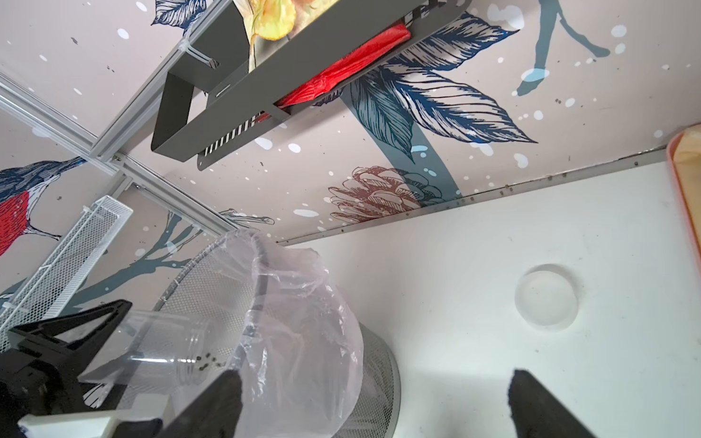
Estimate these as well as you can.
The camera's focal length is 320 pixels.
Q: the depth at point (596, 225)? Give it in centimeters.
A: 38.4
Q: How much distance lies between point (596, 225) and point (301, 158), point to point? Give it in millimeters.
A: 486
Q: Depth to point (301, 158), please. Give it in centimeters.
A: 62.5
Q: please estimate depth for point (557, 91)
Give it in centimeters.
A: 38.6
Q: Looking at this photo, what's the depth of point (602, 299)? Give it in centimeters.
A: 34.2
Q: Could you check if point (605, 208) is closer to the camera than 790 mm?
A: yes
